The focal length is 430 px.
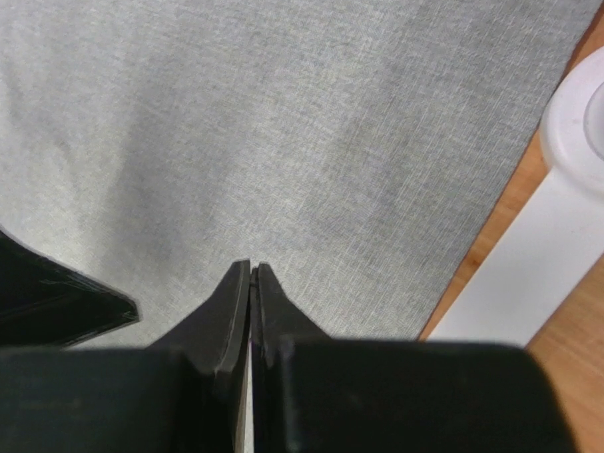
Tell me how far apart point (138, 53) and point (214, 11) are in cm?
7.0

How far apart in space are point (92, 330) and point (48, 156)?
0.20 m

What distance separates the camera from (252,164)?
0.821ft

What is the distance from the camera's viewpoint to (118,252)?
307 mm

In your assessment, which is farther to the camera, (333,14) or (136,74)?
(136,74)

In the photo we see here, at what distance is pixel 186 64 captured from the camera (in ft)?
0.89

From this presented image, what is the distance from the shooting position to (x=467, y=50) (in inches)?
7.76

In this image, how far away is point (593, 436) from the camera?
0.599 ft

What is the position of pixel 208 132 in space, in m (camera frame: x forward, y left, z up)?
(0.265, 0.059, 0.059)

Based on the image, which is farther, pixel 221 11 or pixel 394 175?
pixel 221 11

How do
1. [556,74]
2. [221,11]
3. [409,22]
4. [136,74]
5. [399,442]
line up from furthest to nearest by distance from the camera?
[136,74] → [221,11] → [409,22] → [556,74] → [399,442]

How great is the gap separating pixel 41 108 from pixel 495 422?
41.4 cm

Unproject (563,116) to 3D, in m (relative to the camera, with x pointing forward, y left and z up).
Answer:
(0.183, -0.103, 0.044)

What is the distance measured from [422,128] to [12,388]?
202 mm

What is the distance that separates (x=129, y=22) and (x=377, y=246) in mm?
238

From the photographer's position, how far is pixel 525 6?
0.614ft

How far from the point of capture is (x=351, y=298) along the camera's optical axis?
0.23 meters

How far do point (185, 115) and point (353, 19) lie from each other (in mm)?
120

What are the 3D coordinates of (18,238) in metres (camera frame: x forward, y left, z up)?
(0.371, 0.265, -0.012)

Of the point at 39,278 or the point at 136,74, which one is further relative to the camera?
the point at 136,74

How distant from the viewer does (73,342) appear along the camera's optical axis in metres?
0.21

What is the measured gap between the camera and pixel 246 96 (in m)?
0.25

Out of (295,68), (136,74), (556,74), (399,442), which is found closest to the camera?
(399,442)
